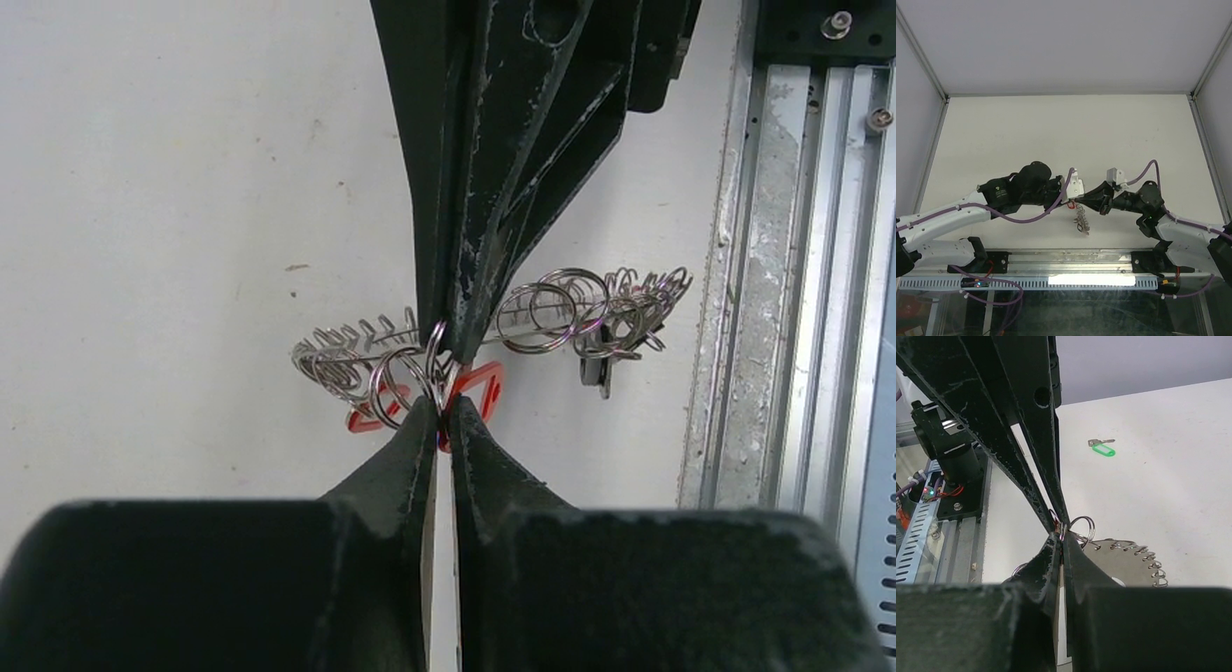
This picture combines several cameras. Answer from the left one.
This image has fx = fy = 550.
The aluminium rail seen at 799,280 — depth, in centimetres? Estimated at 29 centimetres.
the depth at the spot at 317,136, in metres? Approximately 0.33 metres.
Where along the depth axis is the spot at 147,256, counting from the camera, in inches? 14 inches from the camera.
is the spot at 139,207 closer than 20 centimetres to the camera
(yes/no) No.
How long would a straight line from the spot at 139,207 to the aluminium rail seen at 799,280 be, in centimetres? 39 centimetres
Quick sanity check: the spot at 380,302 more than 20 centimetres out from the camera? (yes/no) Yes.
